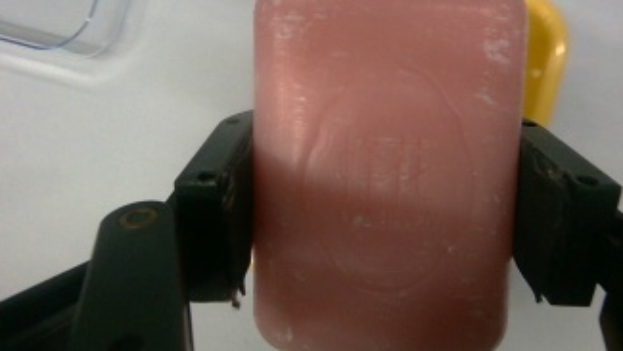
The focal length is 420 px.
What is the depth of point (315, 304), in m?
0.073
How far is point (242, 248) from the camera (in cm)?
7.4
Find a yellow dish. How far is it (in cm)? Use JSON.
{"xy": [547, 22], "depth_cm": 14.5}
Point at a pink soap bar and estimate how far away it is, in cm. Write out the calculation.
Pixel: (392, 50)
Endpoints: (255, 162), (516, 166)
Span in pixels = √((516 − 255)² + (166 − 162)²) = 261 px
Physical span ≈ 4.6 cm
Distance = focal length × physical span / span in pixels = 420 × 4.6 / 261 = 7.4 cm
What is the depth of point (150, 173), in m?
0.197
